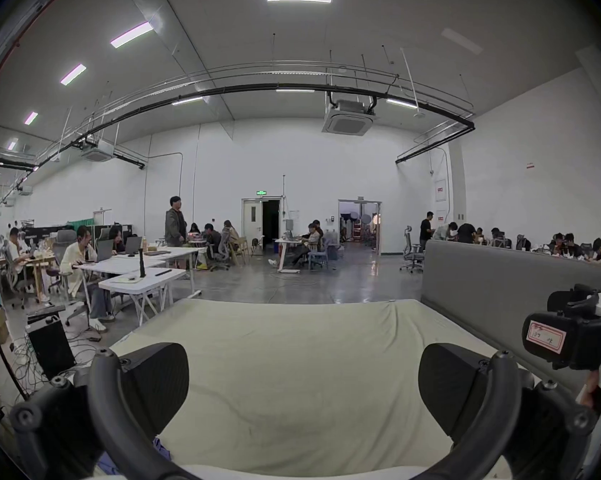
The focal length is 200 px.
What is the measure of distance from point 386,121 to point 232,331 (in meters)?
8.49

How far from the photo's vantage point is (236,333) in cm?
102.3

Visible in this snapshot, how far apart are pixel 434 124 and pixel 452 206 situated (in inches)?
130.11

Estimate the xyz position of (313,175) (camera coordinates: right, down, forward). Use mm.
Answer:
(475, -2360, 7194)

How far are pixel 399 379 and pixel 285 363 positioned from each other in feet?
1.61

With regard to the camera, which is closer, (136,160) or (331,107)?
(331,107)

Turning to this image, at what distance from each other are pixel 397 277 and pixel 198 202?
705.9 cm

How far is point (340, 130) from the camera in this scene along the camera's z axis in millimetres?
4173

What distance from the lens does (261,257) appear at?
6621 mm

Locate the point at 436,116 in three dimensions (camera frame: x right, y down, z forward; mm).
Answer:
(4894, -4510, 5446)

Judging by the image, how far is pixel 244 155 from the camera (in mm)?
7061

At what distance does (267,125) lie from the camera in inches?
276.13

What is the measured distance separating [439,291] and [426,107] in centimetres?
405.8

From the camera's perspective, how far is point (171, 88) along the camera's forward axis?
2898 millimetres

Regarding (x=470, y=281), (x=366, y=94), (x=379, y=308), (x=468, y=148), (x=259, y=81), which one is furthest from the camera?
(x=468, y=148)

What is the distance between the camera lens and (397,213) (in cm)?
735.2

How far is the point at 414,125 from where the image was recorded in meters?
6.48

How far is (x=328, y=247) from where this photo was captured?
20.504ft

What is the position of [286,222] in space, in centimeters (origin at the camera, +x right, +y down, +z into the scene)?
(-48.6, -59.9, 698.2)

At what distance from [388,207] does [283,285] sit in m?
5.57

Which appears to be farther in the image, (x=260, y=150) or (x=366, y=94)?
(x=260, y=150)

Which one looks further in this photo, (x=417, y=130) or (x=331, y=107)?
(x=417, y=130)

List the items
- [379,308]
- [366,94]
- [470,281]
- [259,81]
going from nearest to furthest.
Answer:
[470,281] → [379,308] → [366,94] → [259,81]
